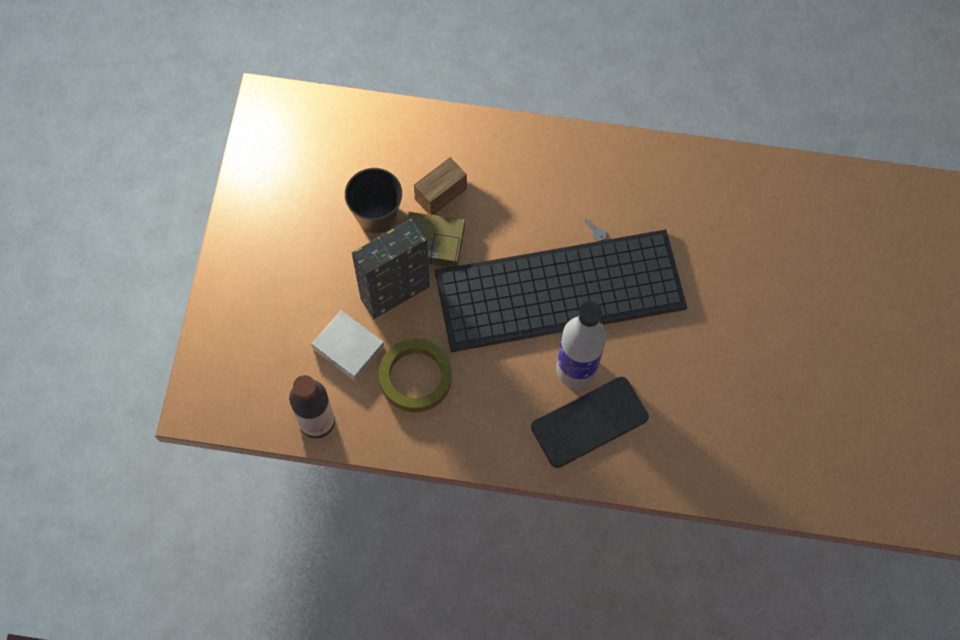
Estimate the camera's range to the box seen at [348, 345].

1.95 m

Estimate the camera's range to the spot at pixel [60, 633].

2.58 m

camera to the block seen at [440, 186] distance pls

2.01 m

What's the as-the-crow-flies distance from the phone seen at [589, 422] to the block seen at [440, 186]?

0.42 m

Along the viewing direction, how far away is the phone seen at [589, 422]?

1.93 m

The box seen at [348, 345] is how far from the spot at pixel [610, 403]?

0.39 m

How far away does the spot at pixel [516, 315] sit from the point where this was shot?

1.98 m

